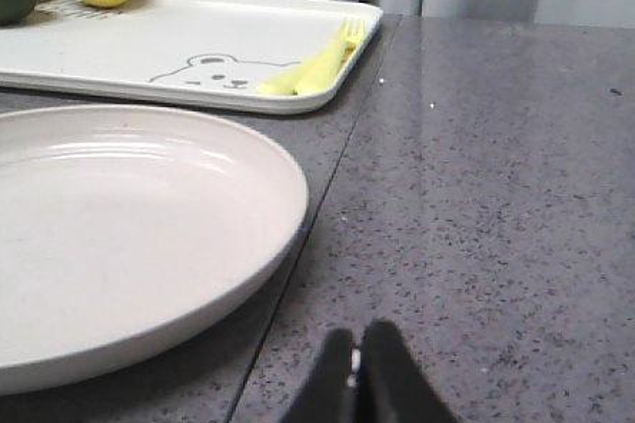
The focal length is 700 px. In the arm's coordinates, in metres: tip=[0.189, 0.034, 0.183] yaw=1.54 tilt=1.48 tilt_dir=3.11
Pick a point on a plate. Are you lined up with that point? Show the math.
Plate: pixel (79, 239)
Where the gripper would land if it went straight down: below the image
Offset right in the image ~ -0.118 m
Offset up in the image ~ 0.158 m
Image right, in the arm's axes = (cos(yaw), sin(yaw)) = (cos(1.54), sin(1.54)) = (0.031, 1.000)
Image up, in the arm's axes = (-sin(yaw), cos(yaw)) = (-1.000, 0.031)
Move = offset right * image right + offset up * image up = -0.118 * (0.031, 1.000) + 0.158 * (-1.000, 0.031) = (-0.162, -0.113) m
New position = tip + move = (0.189, 0.034) + (-0.162, -0.113) = (0.027, -0.079) m
Length of the move = sqrt((-0.162)**2 + (-0.113)**2) = 0.198 m
Lined up (within 0.02 m)? 0.198 >= 0.02, so no
